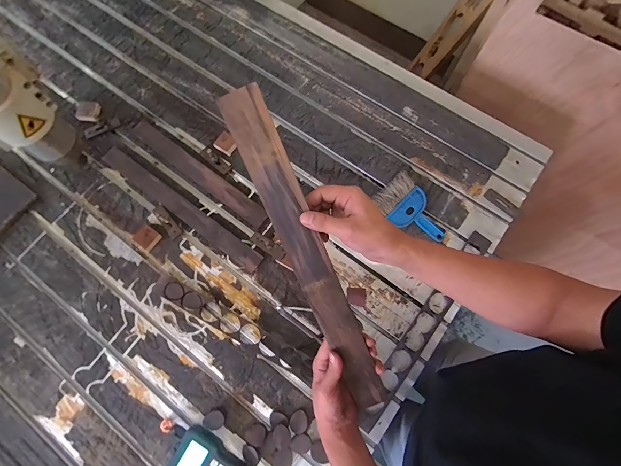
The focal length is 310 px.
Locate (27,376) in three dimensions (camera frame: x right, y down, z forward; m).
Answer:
(-0.631, 0.320, 0.687)

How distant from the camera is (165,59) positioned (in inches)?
36.46

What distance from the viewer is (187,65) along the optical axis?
0.92m

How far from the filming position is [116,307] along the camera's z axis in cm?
72.6

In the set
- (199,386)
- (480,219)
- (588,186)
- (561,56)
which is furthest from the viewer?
(588,186)

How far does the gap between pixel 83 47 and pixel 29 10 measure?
0.27 meters

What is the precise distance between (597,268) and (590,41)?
2.788 ft

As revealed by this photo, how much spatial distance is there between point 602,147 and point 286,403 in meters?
1.18

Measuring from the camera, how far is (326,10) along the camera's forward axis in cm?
182.2

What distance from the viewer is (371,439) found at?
2.092 feet

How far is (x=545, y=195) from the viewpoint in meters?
1.15

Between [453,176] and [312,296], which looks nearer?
[312,296]

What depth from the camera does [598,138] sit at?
3.077ft

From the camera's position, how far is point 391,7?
1.74 m

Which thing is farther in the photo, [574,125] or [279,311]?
[574,125]

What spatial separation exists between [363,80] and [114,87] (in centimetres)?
72.7

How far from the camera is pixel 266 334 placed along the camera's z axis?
693 mm

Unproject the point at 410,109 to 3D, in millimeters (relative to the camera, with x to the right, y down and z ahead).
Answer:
(275, -341, 849)

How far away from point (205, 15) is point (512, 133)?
3.197ft

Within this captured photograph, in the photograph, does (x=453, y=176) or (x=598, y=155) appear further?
(x=598, y=155)

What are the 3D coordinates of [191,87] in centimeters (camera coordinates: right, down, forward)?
(-34.4, -41.9, 89.1)

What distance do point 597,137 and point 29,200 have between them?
1.62 m

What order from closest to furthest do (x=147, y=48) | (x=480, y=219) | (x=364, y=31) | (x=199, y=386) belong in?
(x=199, y=386)
(x=480, y=219)
(x=147, y=48)
(x=364, y=31)
